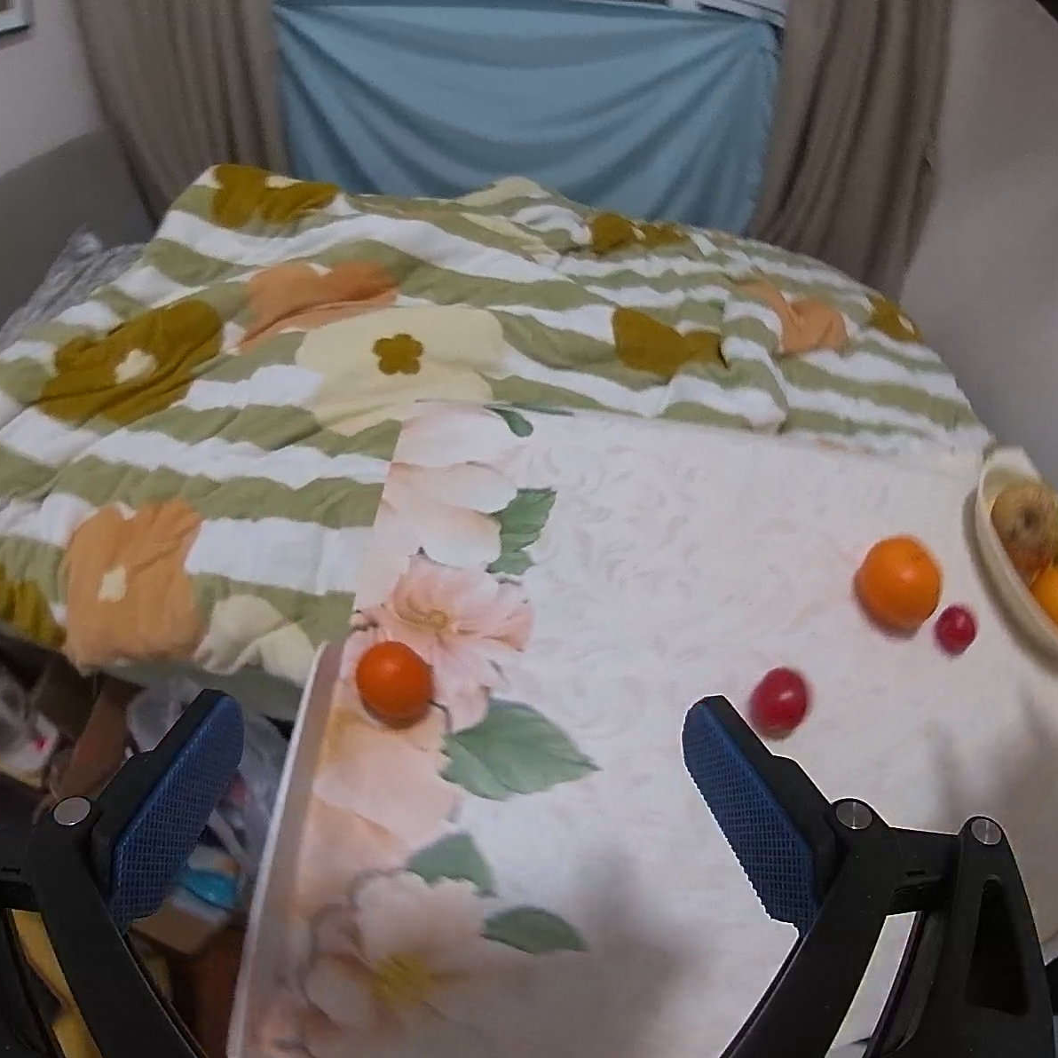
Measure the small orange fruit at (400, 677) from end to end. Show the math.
True size ~ 3.4 cm
Edges: (369, 712), (420, 656)
Size in pixels = sqrt((420 - 369)**2 + (712 - 656)**2) = 76 px
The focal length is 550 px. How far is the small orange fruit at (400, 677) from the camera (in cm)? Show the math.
Distance = focal length * true size / size in pixels = 550 * 3.4 / 76 = 24.6 cm
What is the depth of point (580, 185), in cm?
124.1
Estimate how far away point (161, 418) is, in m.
0.679
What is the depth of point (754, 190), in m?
1.134
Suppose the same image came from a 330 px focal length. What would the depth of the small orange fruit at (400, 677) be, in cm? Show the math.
Distance = focal length * true size / size in pixels = 330 * 3.4 / 76 = 14.8 cm
